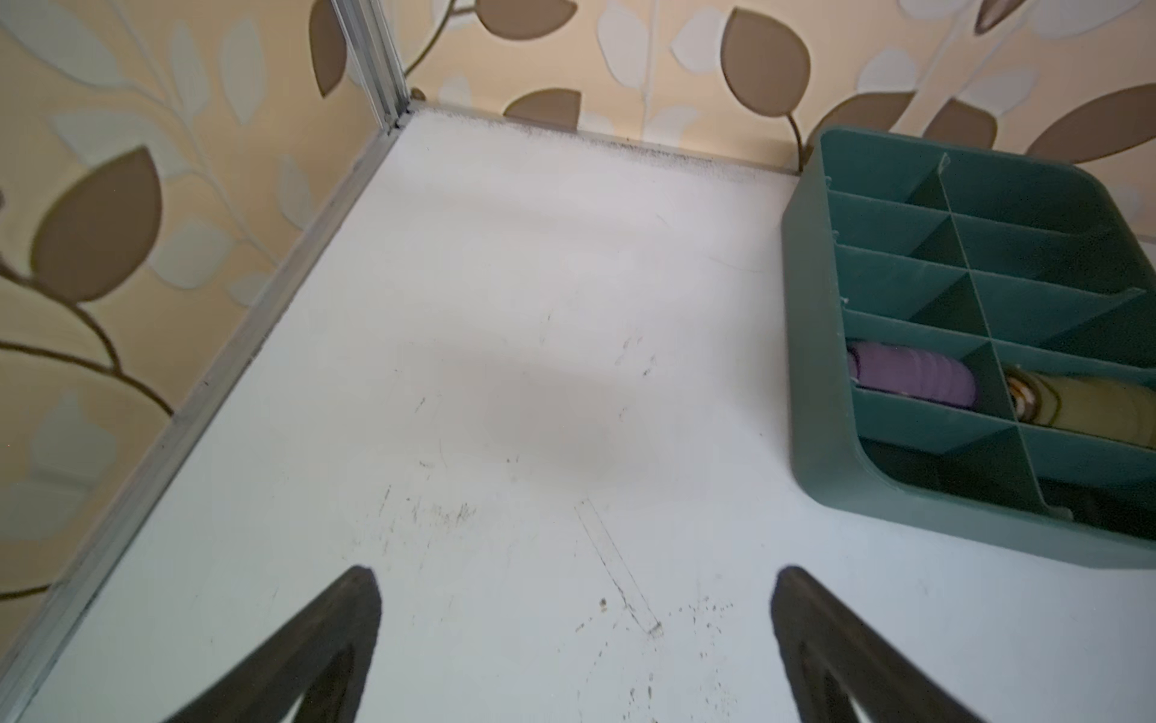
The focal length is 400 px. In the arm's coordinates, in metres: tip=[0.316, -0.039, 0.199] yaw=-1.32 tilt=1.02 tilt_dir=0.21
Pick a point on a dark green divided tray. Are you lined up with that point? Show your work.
Dark green divided tray: pixel (1009, 290)
Spot straight below the gripper: (555, 616)
Error right in the picture ≈ 0.355 m
Error up in the picture ≈ 0.205 m
Picture right, in the arm's axes = (cos(yaw), sin(yaw)) = (cos(-1.32), sin(-1.32)) = (0.248, -0.969)
Picture up, in the arm's axes = (-sin(yaw), cos(yaw)) = (0.969, 0.248)
Move = error right × picture right + error up × picture up = 0.355 × (0.248, -0.969) + 0.205 × (0.969, 0.248) = (0.287, -0.293) m
Target = tip + move = (0.316, -0.039) + (0.287, -0.293) = (0.603, -0.332) m
Length of the move = √(0.287² + (-0.293)²) = 0.410 m
Lined up (within 0.02 m)? 0.410 ≥ 0.02, so no
